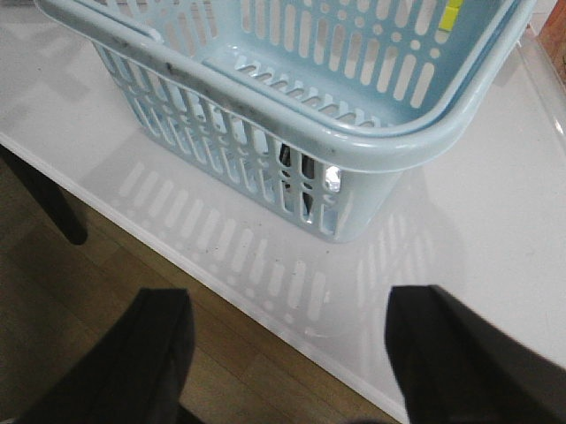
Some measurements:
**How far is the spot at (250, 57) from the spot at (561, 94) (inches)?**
13.6

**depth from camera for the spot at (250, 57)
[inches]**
20.0

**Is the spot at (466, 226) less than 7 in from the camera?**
Nope

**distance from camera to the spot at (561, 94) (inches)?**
18.8

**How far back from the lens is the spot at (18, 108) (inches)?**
18.9

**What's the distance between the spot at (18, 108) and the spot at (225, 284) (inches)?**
12.4

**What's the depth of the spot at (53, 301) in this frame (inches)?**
46.0

